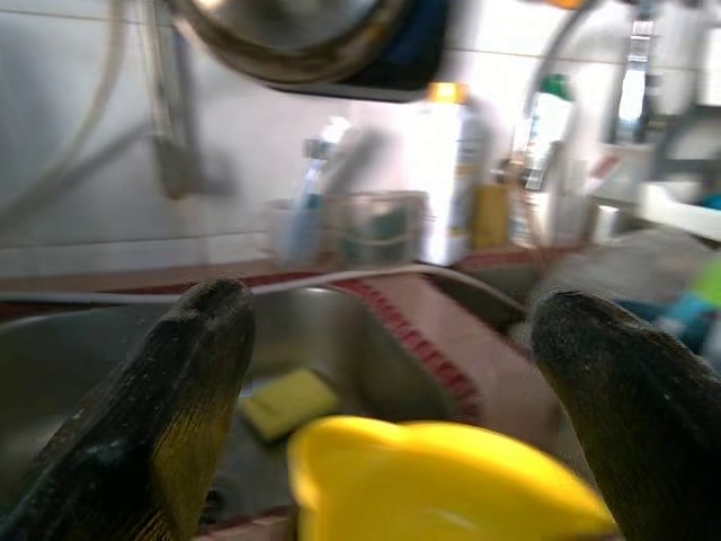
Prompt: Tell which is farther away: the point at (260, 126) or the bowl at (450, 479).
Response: the point at (260, 126)

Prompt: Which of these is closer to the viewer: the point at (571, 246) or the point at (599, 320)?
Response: the point at (599, 320)

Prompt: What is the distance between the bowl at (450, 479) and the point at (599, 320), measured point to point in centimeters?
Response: 15.8 cm

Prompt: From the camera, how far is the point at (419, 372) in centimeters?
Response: 40.1 cm

